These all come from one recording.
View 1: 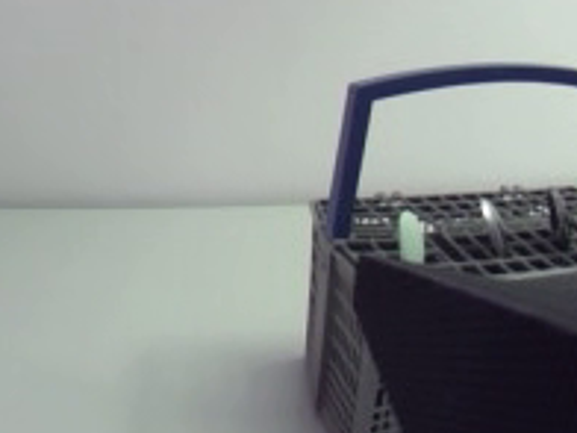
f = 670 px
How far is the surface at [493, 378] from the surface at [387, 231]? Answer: 31.7 centimetres
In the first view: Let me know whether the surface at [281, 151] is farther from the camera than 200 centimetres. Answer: No
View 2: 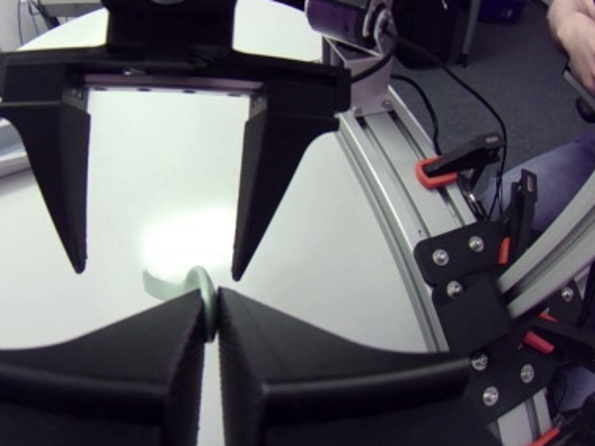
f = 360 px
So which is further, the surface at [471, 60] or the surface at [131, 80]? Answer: The surface at [471, 60]
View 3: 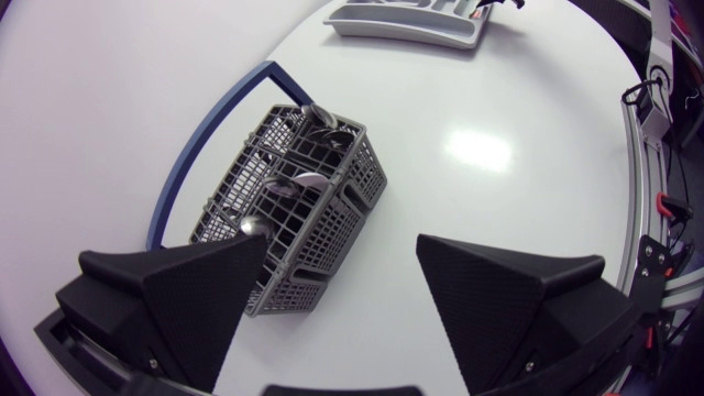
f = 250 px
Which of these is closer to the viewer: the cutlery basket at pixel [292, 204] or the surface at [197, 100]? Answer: The cutlery basket at pixel [292, 204]
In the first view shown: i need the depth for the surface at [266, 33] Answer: 76.8 centimetres
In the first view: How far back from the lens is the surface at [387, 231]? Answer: 39.1 centimetres
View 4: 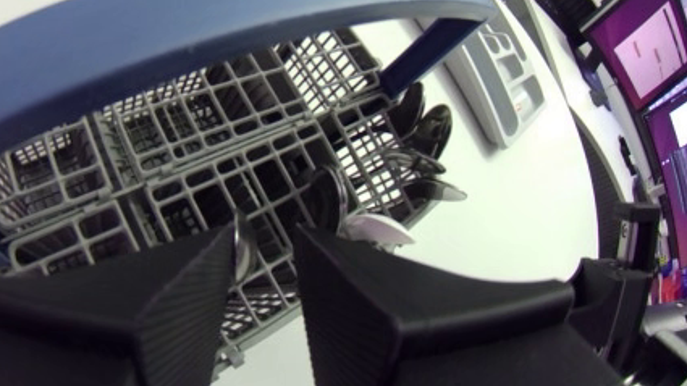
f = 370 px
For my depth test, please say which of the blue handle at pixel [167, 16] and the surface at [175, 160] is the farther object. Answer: The surface at [175, 160]
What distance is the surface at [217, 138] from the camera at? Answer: 14.9 centimetres
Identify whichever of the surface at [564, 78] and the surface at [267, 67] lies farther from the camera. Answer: The surface at [564, 78]
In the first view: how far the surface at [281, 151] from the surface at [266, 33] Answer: 14.5 centimetres
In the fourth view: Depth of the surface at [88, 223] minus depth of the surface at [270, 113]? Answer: -5.6 centimetres
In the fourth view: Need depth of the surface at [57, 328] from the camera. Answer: 3.4 centimetres
